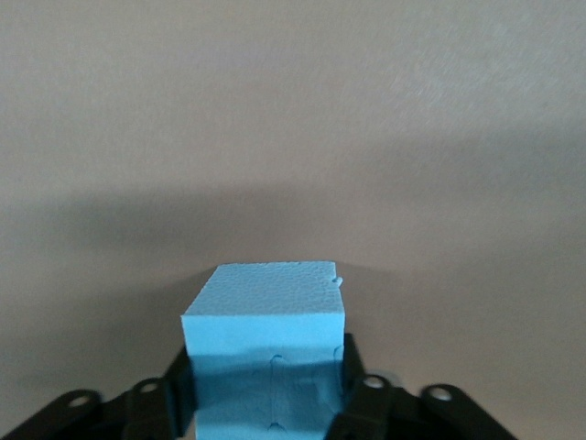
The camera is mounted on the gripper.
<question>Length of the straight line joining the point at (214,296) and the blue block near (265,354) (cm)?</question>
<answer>Around 3.2 cm.</answer>
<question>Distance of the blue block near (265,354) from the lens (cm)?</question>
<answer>The blue block near (265,354) sits about 12.9 cm away.</answer>
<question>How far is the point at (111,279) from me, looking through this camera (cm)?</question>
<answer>Close to 18.7 cm.</answer>
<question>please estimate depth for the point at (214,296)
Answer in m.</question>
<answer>0.143 m or so.</answer>
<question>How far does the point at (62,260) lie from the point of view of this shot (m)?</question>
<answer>Close to 0.186 m.</answer>
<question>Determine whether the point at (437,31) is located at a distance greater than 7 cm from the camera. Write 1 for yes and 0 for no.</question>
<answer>1</answer>
